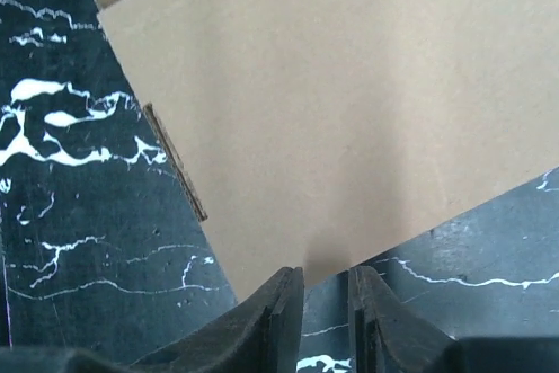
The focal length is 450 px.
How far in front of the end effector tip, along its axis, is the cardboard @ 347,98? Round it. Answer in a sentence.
In the pointing direction, the distance still to close between the jaws and the cardboard @ 347,98 is 5 centimeters.
